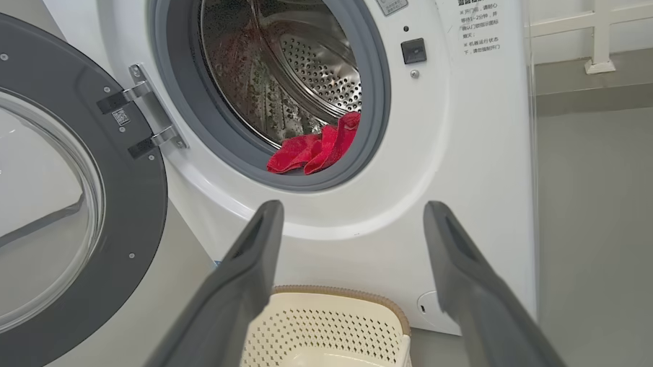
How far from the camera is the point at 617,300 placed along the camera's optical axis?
51.1 cm

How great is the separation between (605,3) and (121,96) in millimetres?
1068

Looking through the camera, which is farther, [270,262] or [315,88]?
[315,88]

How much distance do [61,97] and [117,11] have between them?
131 millimetres

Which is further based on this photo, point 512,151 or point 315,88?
point 315,88

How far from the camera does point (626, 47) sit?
2.931ft

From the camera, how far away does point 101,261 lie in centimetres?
49.6

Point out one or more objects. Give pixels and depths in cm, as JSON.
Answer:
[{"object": "white railing", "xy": [638, 11], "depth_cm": 77.3}]

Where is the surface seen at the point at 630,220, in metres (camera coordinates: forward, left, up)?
(0.608, -0.547, -0.069)

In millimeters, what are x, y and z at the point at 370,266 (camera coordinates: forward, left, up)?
(518, -64, -119)

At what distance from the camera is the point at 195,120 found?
0.515m

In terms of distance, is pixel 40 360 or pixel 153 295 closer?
pixel 40 360

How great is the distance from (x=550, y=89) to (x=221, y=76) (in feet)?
2.762

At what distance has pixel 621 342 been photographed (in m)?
0.467

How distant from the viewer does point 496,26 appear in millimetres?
264

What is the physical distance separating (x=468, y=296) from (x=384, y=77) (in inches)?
12.36

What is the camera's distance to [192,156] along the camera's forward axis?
0.571 metres

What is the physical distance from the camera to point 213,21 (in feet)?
1.792
